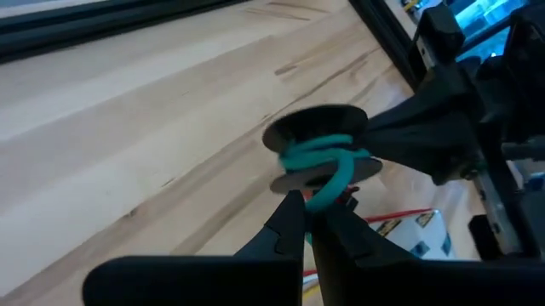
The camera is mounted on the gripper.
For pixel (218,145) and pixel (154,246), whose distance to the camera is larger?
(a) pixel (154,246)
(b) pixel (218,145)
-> (b) pixel (218,145)
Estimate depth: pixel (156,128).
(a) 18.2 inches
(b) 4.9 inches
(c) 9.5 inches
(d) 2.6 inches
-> (c) 9.5 inches
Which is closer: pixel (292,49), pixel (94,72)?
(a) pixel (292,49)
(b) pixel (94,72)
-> (b) pixel (94,72)
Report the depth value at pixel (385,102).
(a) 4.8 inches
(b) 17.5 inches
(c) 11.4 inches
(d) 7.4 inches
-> (b) 17.5 inches
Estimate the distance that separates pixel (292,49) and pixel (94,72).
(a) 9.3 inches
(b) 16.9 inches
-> (a) 9.3 inches
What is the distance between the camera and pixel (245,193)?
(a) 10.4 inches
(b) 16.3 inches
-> (a) 10.4 inches
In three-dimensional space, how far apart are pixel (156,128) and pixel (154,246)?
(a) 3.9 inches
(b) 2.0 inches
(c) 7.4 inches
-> (a) 3.9 inches
